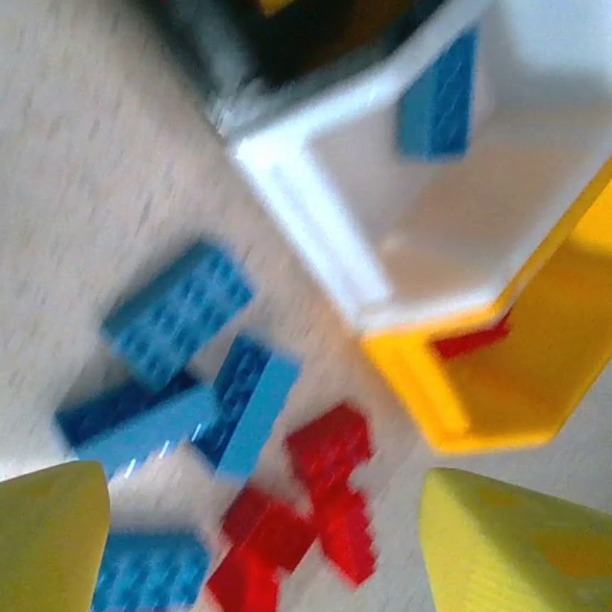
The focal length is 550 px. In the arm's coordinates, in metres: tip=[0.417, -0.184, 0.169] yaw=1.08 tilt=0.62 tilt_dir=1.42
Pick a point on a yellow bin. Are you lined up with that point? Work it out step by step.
Yellow bin: pixel (594, 336)
Going straight down, the gripper lands at: (45, 289)
Error right in the picture ≈ 0.297 m
Error up in the picture ≈ -0.057 m
Picture right, in the arm's axes = (cos(yaw), sin(yaw)) = (cos(1.08), sin(1.08)) = (0.471, 0.882)
Picture up, in the arm's axes = (-sin(yaw), cos(yaw)) = (-0.882, 0.471)
Move = error right × picture right + error up × picture up = 0.297 × (0.471, 0.882) + (-0.057) × (-0.882, 0.471) = (0.190, 0.235) m
Goal = tip + move = (0.417, -0.184) + (0.190, 0.235) = (0.607, 0.051) m
Distance to move = √(0.190² + 0.235²) = 0.302 m
Lined up (within 0.02 m)? 0.302 ≥ 0.02, so no
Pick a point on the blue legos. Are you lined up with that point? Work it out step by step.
Blue legos: pixel (179, 310)
Going straight down, the gripper lands at: (45, 289)
Error right in the picture ≈ 0.048 m
Error up in the picture ≈ -0.011 m
Picture right, in the arm's axes = (cos(yaw), sin(yaw)) = (cos(1.08), sin(1.08)) = (0.471, 0.882)
Picture up, in the arm's axes = (-sin(yaw), cos(yaw)) = (-0.882, 0.471)
Move = error right × picture right + error up × picture up = 0.048 × (0.471, 0.882) + (-0.011) × (-0.882, 0.471) = (0.032, 0.037) m
Goal = tip + move = (0.417, -0.184) + (0.032, 0.037) = (0.449, -0.147) m
Distance to move = √(0.032² + 0.037²) = 0.049 m
Lined up (within 0.02 m)? 0.049 ≥ 0.02, so no
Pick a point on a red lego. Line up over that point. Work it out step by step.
Red lego: pixel (467, 341)
Going straight down, the gripper lands at: (45, 289)
Error right in the picture ≈ 0.239 m
Error up in the picture ≈ -0.063 m
Picture right, in the arm's axes = (cos(yaw), sin(yaw)) = (cos(1.08), sin(1.08)) = (0.471, 0.882)
Picture up, in the arm's axes = (-sin(yaw), cos(yaw)) = (-0.882, 0.471)
Move = error right × picture right + error up × picture up = 0.239 × (0.471, 0.882) + (-0.063) × (-0.882, 0.471) = (0.168, 0.181) m
Goal = tip + move = (0.417, -0.184) + (0.168, 0.181) = (0.585, -0.003) m
Distance to move = √(0.168² + 0.181²) = 0.247 m
Lined up before moving (within 0.02 m)? 0.247 ≥ 0.02, so no
